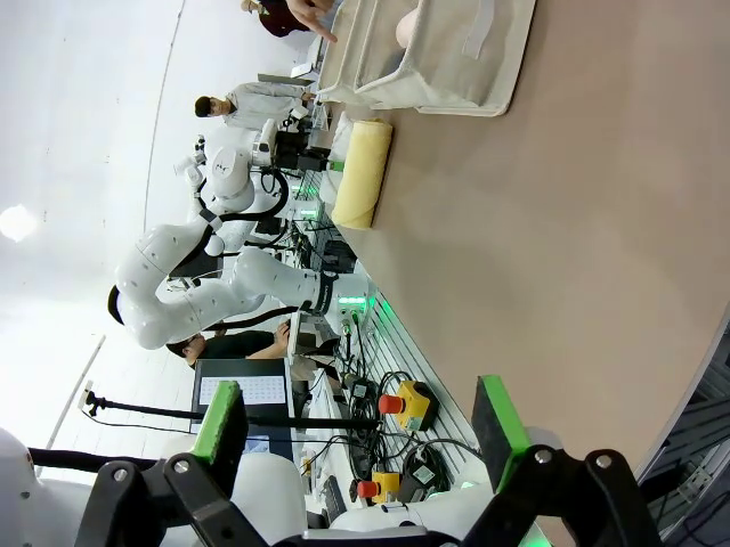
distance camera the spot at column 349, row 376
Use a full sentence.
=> The camera is separated from the spot at column 349, row 376 by 118 cm.
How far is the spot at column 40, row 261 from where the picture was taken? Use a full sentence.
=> The z-distance from the camera to the spot at column 40, row 261 is 374 cm.
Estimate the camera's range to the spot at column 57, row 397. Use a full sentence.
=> The distance between the camera and the spot at column 57, row 397 comes out to 276 cm.
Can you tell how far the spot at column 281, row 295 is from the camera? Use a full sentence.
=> From the lens, the spot at column 281, row 295 is about 113 cm away.
